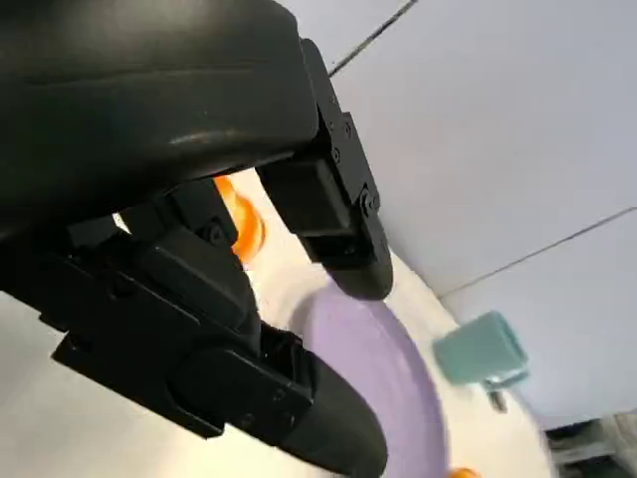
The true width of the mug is 11 cm.
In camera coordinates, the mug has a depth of 51 cm.
